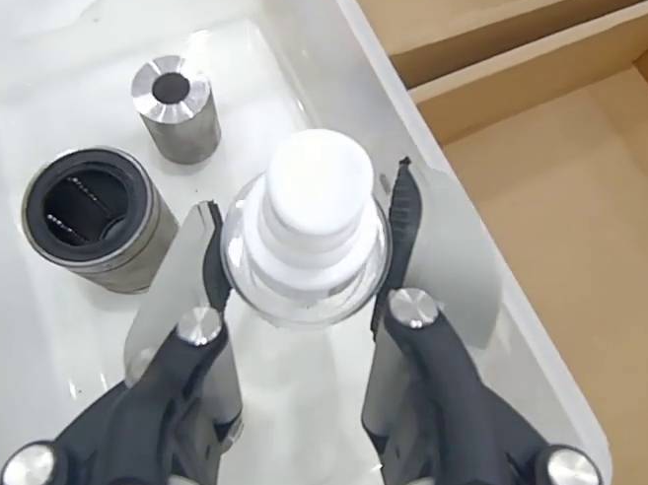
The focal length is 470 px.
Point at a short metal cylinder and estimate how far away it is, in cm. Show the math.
Position in the image: (174, 103)
Endpoints: (146, 128), (211, 91)
Apparent size = sqrt((211 - 146)^2 + (128 - 91)^2) = 75 px
Real size ≈ 3.6 cm
Distance = focal length * real size / apparent size = 470 * 3.6 / 75 = 22.6 cm
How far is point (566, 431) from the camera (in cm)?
15.0
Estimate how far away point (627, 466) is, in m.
0.231
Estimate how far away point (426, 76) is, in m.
0.252
